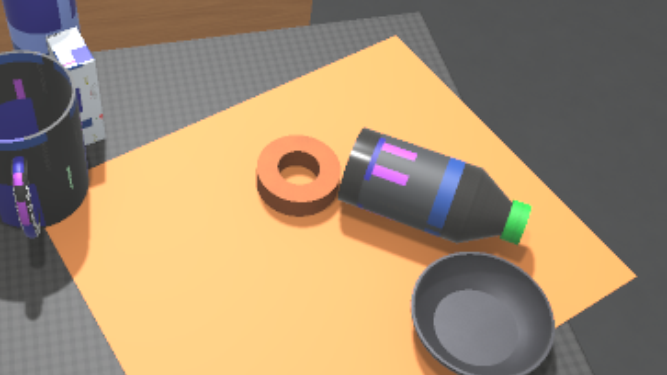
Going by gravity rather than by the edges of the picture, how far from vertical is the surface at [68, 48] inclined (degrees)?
about 90 deg
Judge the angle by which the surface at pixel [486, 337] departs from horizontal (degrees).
about 0 deg
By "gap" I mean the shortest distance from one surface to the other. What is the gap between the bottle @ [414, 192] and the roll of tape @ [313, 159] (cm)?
about 0.5 cm
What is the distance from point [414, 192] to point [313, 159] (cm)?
about 9.1 cm
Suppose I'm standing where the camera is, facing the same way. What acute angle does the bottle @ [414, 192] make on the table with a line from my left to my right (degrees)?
about 20 deg
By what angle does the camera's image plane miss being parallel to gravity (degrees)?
about 53 deg
